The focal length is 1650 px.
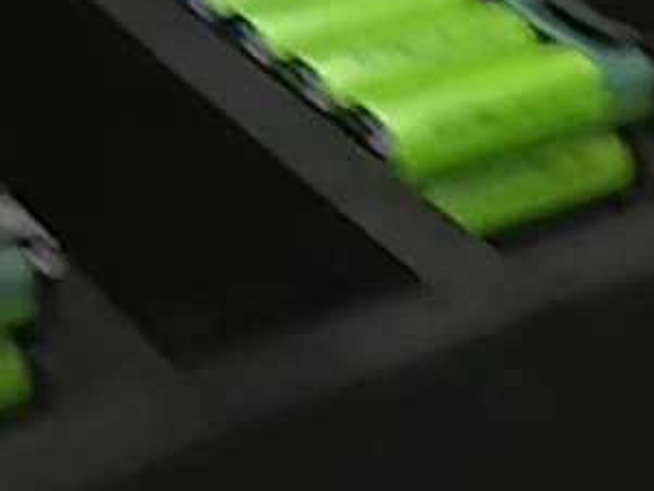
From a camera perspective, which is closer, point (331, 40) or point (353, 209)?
point (353, 209)

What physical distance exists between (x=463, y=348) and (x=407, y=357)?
20mm

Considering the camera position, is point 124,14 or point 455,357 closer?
point 455,357

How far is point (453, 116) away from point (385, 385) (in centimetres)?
20.4

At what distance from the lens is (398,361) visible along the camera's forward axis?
39.6cm

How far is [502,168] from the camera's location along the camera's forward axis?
62.3 cm

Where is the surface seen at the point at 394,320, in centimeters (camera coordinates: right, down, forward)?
(1.6, 1.8, 40.7)

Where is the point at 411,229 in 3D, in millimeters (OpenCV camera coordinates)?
(22, -4, 441)

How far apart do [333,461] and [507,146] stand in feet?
0.80

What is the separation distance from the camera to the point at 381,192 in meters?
0.45

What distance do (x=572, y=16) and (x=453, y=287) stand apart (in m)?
0.25

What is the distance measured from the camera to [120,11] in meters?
0.51

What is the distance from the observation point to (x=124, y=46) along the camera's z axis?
0.50 meters

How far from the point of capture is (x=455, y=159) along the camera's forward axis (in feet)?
1.92

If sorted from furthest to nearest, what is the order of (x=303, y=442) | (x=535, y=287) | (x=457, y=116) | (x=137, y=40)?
(x=457, y=116)
(x=137, y=40)
(x=535, y=287)
(x=303, y=442)

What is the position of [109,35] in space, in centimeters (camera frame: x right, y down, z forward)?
(-6.7, -6.5, 50.7)

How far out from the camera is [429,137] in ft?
1.88

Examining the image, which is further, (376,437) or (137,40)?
(137,40)

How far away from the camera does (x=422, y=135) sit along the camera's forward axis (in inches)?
22.52

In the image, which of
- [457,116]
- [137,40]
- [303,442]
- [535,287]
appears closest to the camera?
[303,442]

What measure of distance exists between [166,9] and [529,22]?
0.18 metres

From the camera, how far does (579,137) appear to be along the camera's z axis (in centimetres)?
63.7

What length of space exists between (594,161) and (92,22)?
22.2 centimetres
